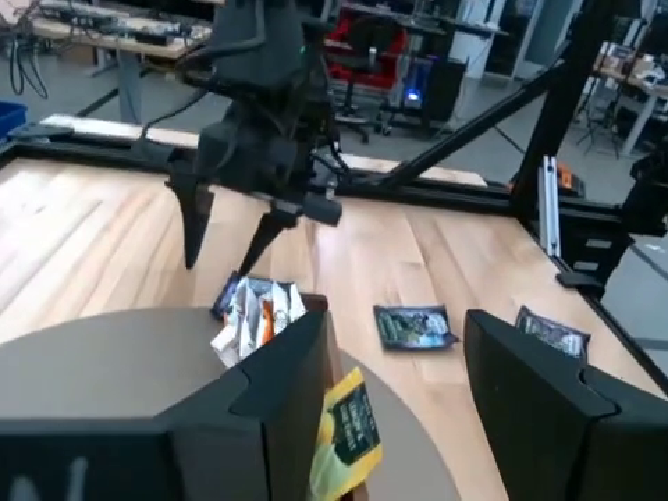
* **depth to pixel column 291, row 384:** 2.8 inches.
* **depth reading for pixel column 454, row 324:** 17.6 inches.
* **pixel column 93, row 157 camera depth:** 24.3 inches.
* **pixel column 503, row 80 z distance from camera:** 171.9 inches.
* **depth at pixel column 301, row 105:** 13.5 inches.
